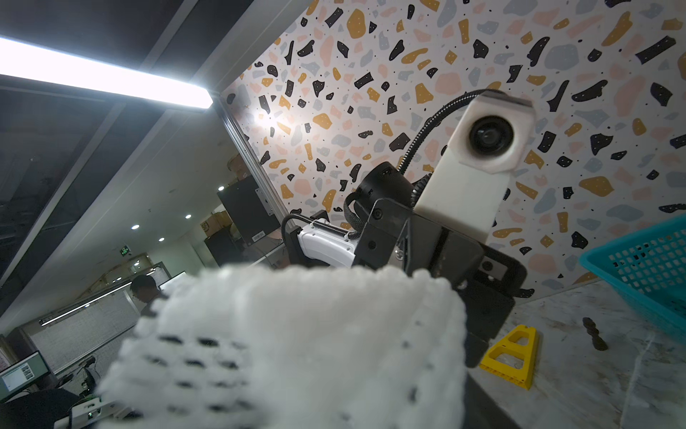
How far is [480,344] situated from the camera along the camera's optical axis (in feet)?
0.469

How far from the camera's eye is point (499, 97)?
12.3 cm

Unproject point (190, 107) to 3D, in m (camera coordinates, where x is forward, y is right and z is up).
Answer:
(0.676, -0.415, 0.278)

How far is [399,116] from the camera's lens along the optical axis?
67.0cm

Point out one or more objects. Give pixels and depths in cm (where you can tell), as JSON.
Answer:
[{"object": "white foam net", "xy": [297, 345]}, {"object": "yellow wedge", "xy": [509, 353], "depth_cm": 49.2}]

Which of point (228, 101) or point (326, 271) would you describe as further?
point (228, 101)

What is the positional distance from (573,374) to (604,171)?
427 millimetres

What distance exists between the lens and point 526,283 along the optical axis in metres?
0.648

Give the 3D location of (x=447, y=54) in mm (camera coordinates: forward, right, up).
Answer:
(603, 276, 371)

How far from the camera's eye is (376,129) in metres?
0.697

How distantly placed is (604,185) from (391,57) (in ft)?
1.914

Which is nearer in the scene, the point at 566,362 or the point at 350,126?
the point at 566,362

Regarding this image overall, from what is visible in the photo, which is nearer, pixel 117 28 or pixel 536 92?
pixel 536 92

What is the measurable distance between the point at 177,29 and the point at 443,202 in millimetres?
2306

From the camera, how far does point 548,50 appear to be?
1.758 feet

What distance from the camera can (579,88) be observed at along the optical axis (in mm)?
532

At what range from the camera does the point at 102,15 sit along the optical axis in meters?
1.529

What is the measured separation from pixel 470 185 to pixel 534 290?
70.3 cm
